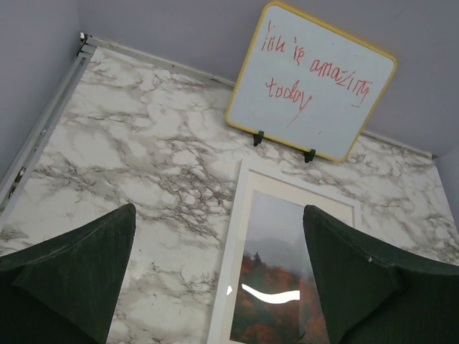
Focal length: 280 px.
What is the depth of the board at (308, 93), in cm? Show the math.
Real size ≈ 28.3 cm
Edges: (289, 145), (334, 27)
Apparent size = sqrt((334 - 289)^2 + (145 - 27)^2) = 126 px
Depth = focal length * real size / apparent size = 280 * 28.3 / 126 = 62.9 cm
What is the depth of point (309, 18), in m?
0.60
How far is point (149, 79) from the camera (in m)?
0.69
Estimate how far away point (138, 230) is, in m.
0.52
